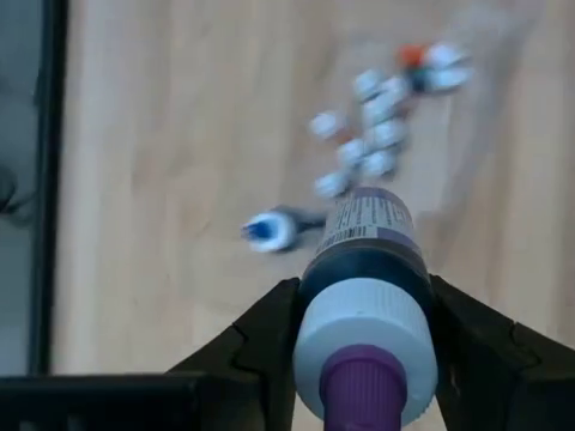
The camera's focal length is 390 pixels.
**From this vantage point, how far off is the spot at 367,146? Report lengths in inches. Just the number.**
13.3

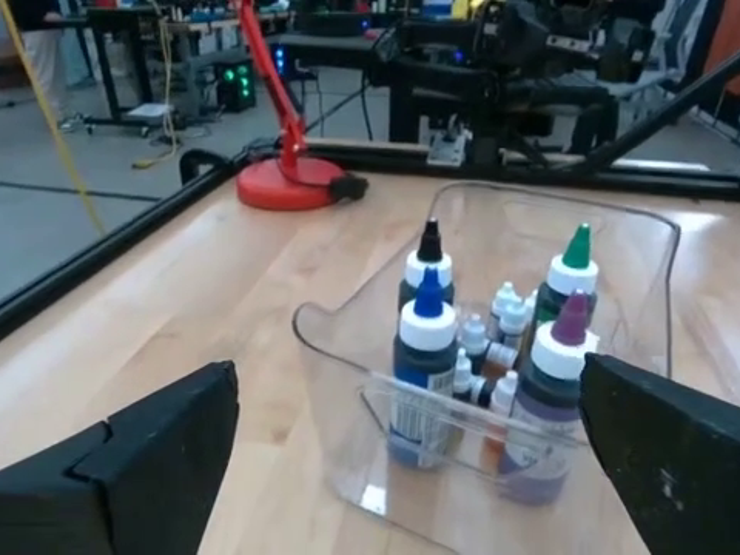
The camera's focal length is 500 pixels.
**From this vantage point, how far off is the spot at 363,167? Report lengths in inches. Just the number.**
29.7

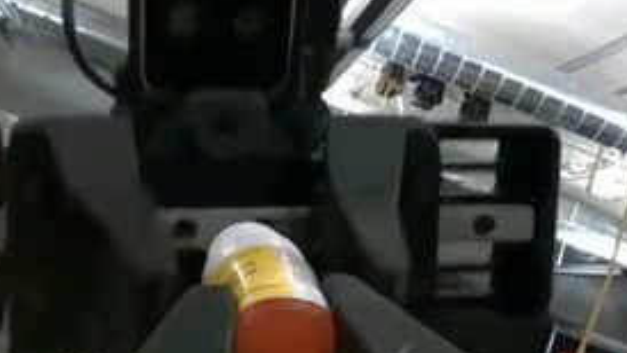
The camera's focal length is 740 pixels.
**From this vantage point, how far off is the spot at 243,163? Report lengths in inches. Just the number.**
7.8

